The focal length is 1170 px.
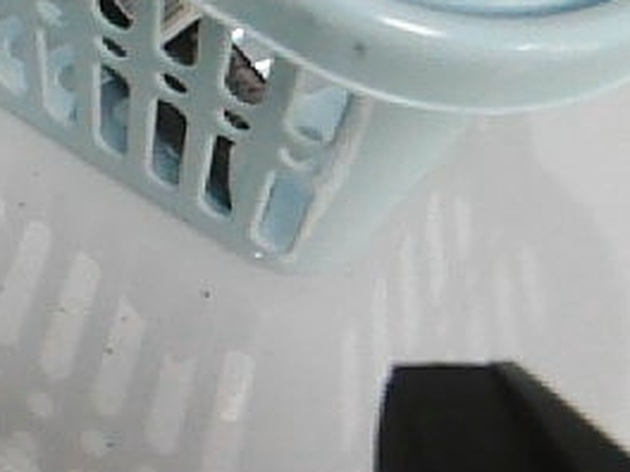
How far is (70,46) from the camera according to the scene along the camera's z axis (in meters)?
0.334

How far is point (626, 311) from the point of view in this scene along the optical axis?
1.341 ft

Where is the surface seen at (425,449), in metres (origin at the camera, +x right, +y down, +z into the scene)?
(0.009, 0.017, 0.101)

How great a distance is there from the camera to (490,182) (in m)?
0.419

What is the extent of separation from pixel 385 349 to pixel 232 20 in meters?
0.187

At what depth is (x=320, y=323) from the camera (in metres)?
0.384

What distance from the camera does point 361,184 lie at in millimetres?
302

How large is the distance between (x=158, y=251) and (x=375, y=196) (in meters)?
0.095

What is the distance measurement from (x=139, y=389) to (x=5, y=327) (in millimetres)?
46

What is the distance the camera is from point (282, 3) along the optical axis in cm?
20.9

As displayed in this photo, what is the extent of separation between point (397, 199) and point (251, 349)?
3.16 inches

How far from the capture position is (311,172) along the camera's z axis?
0.301 meters

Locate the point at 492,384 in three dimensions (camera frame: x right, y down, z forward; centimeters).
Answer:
(1.5, 1.3, 11.0)

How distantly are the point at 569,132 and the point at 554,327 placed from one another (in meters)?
0.075

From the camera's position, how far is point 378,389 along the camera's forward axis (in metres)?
0.379

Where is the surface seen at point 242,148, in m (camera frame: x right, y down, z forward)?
(-0.019, -0.023, 0.311)

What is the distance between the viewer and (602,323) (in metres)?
0.405
